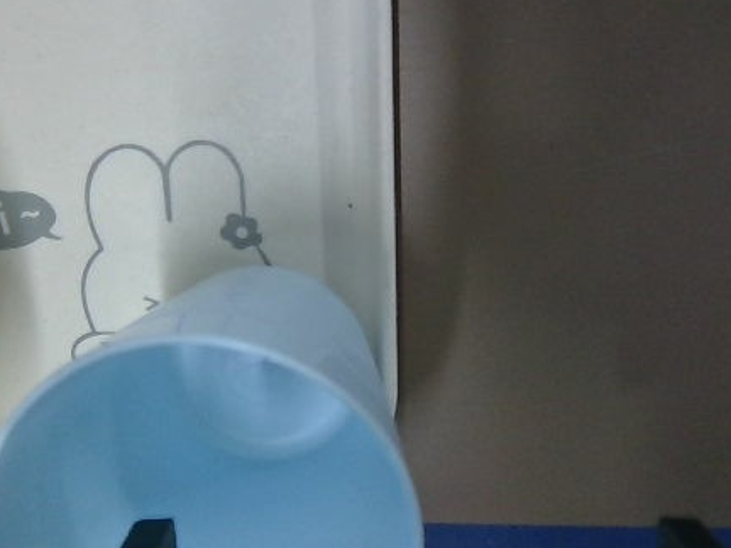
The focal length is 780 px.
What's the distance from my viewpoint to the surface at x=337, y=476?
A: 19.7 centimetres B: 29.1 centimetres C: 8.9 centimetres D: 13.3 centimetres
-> A
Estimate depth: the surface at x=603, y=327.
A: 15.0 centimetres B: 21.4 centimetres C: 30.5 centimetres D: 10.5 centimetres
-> B
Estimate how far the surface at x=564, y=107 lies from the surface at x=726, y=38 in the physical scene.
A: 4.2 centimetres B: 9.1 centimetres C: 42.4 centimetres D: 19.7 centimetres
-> A
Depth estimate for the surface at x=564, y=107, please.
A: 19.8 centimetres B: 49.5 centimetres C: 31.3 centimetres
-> A
